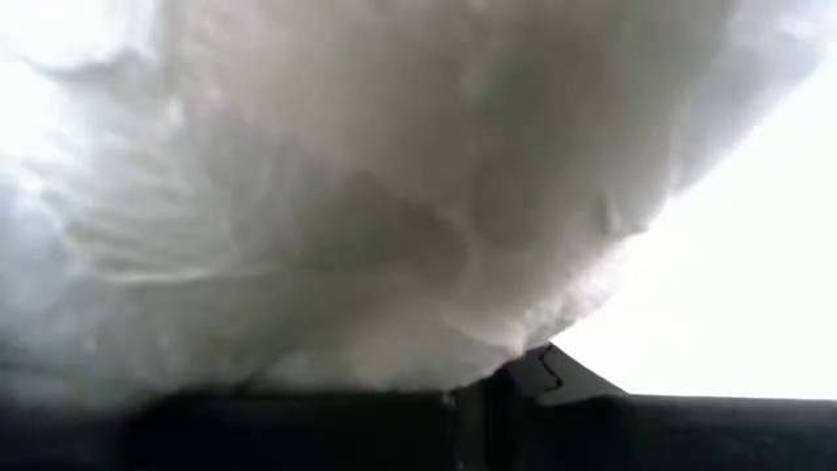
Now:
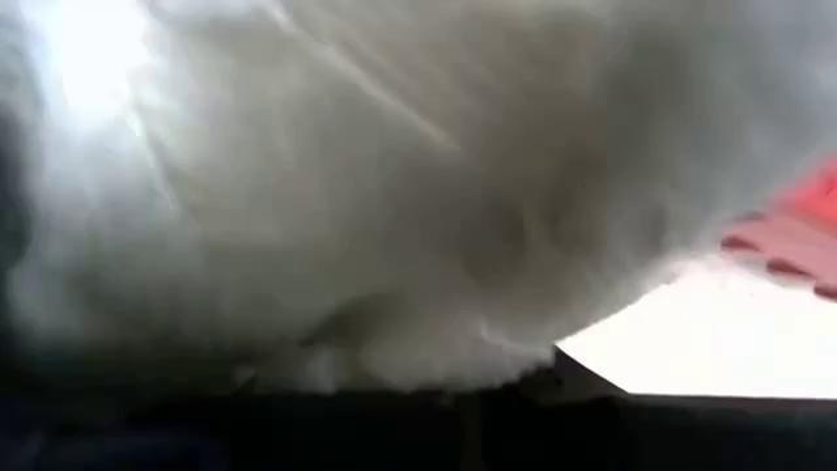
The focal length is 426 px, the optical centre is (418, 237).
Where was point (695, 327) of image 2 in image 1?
out of view
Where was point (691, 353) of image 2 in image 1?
out of view
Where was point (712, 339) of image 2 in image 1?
out of view
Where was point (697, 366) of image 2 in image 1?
out of view
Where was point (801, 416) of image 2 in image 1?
on the gripper
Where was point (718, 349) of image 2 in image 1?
out of view
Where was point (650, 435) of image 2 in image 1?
on the gripper
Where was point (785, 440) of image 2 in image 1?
on the gripper
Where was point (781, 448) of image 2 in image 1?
on the gripper
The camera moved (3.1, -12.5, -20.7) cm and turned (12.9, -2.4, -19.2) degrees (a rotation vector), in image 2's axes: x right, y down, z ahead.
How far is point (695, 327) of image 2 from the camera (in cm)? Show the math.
Match in image 1: out of view, so can't triangulate
Estimated depth ≈ 31.5 cm
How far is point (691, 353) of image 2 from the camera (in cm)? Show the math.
Match in image 1: out of view, so can't triangulate
Estimated depth ≈ 31.4 cm
